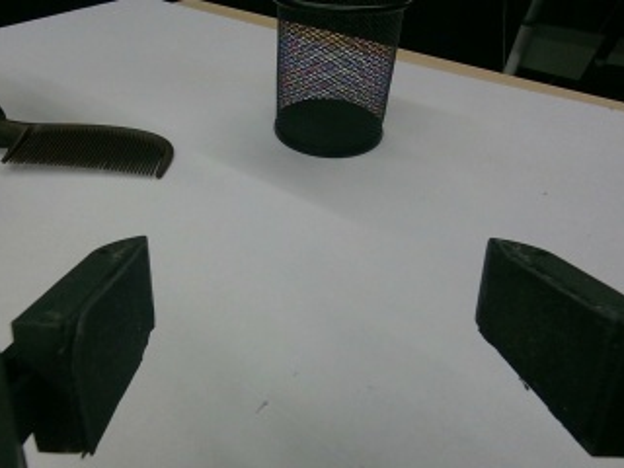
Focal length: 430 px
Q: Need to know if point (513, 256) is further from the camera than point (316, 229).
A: No.
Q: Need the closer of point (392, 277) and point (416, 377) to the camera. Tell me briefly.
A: Pretty sure it's point (416, 377).
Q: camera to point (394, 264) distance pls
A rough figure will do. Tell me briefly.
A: 9 inches from the camera.
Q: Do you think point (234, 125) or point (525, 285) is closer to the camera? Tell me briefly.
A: Point (525, 285) is closer.
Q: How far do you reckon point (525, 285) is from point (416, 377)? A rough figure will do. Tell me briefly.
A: Looks like 4 inches.
